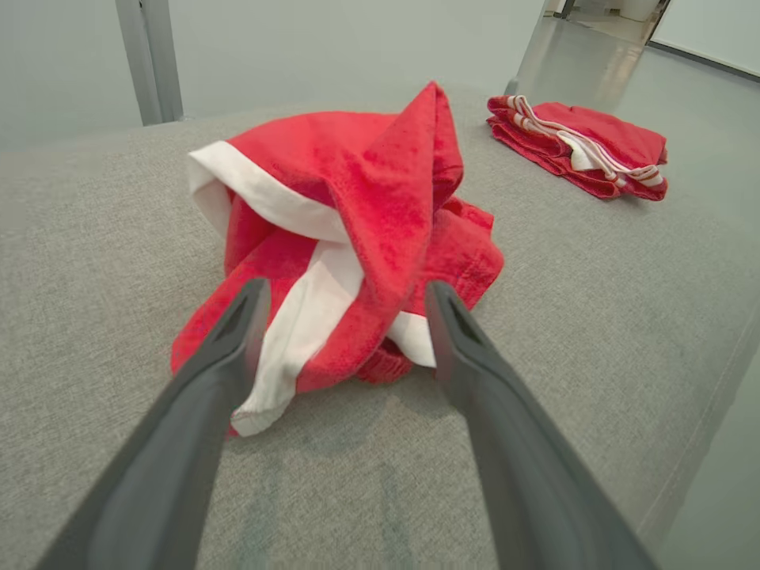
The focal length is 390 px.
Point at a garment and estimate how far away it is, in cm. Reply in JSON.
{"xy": [321, 191], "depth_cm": 14.3}
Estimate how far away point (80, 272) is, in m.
0.217
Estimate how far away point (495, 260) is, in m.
0.213
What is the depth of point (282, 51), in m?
0.714
